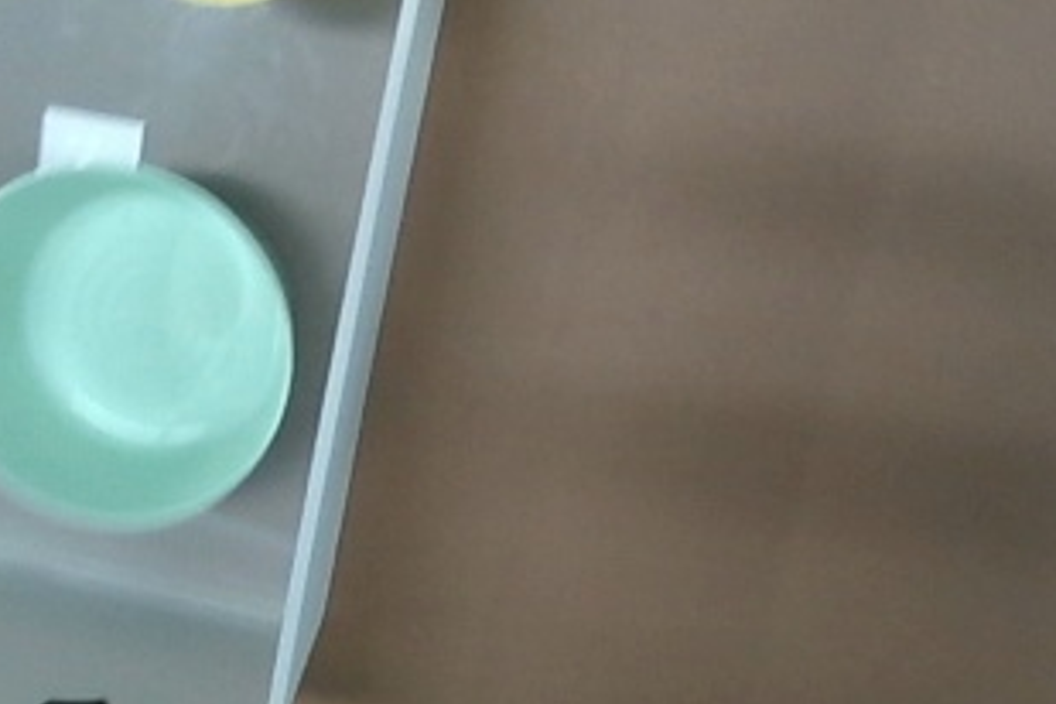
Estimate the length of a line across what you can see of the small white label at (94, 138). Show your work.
Physical size ≈ 3.5 cm
Opposite edges: (42, 138), (141, 138)
Apparent size = 141 - 42 = 99 px
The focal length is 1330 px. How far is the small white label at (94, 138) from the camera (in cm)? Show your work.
Distance from the camera = focal length · physical size / apparent size = 1330 · 3.5 / 99 = 47.0 cm
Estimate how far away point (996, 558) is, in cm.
47.4
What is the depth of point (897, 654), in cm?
48.2
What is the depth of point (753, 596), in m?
0.480
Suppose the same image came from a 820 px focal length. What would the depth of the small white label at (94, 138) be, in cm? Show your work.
Distance from the camera = focal length · physical size / apparent size = 820 · 3.5 / 99 = 29.0 cm
